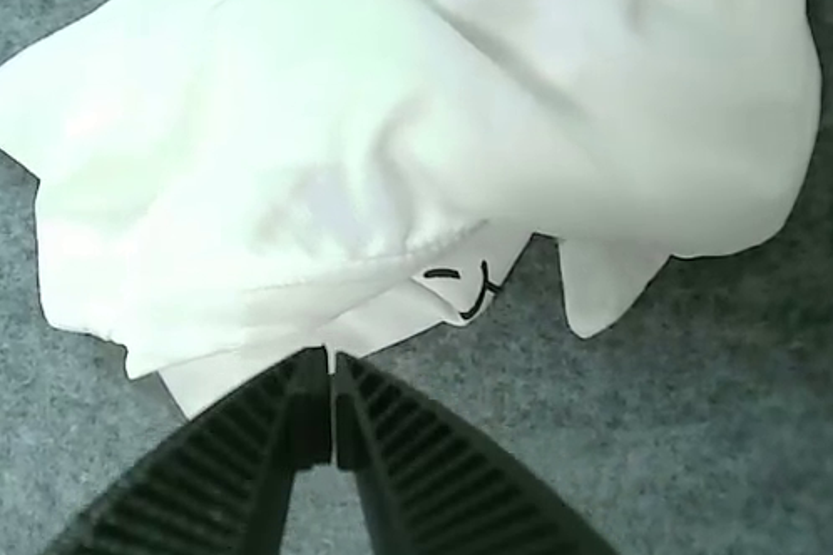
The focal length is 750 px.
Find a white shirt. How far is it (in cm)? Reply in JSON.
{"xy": [392, 122], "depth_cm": 17.5}
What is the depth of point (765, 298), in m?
0.206
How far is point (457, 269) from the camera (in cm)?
20.2
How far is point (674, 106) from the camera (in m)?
0.179
